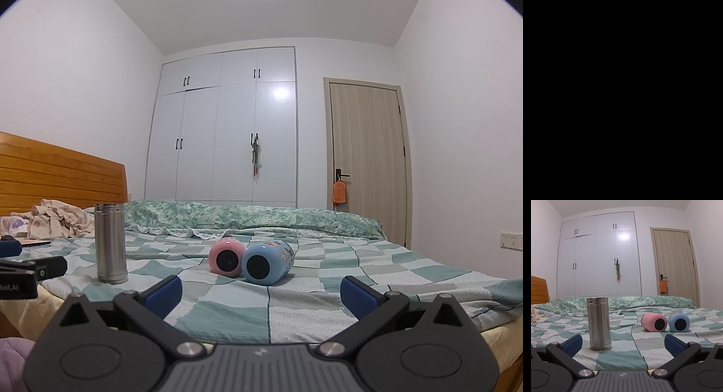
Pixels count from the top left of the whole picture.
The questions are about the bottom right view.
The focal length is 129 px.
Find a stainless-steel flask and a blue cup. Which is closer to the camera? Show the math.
Stainless-steel flask: at (599, 323), depth ≈ 33.9 cm
Blue cup: at (679, 322), depth ≈ 44.0 cm
Comparison: 33.9 < 44.0
Closer: stainless-steel flask
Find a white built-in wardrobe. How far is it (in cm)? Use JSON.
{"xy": [598, 257], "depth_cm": 244.5}
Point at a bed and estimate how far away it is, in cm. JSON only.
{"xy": [624, 343], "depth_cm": 38.0}
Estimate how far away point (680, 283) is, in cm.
239.3
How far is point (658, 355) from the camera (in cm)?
27.2
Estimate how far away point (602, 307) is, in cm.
34.5
